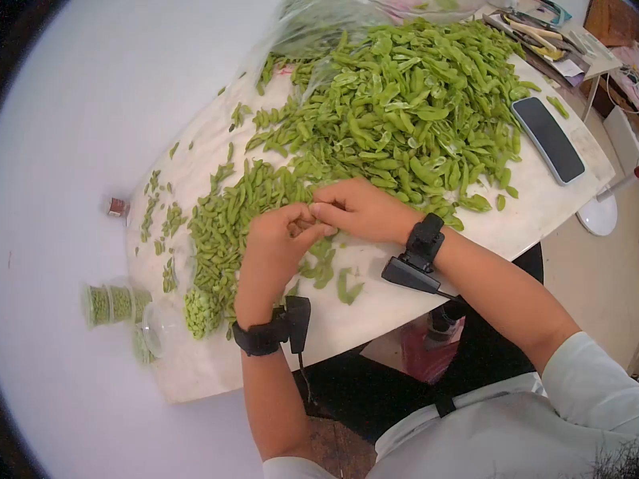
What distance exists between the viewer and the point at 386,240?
0.264 meters

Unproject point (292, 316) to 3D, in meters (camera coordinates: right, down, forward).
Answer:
(-0.033, 0.090, 0.279)

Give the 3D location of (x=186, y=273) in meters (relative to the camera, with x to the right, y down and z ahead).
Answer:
(-0.293, 0.069, 0.476)

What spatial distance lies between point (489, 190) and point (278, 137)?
14.55 inches

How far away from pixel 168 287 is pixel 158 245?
122mm

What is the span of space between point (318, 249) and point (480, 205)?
0.242 meters

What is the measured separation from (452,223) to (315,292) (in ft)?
0.711

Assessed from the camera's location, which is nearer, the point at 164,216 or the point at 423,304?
the point at 423,304

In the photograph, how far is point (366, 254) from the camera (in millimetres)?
339

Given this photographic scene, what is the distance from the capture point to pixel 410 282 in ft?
0.940

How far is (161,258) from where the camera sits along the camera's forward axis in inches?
21.24

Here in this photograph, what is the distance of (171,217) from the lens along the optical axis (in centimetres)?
54.0

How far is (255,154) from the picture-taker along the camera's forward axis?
0.452 metres

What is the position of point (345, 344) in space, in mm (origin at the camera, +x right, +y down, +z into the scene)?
(35, 152, 332)

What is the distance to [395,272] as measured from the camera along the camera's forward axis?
293mm

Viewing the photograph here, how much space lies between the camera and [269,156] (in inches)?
17.15

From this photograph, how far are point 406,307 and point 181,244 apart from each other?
482 mm

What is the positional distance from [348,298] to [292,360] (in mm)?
119

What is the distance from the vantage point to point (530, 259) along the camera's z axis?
1.179 ft
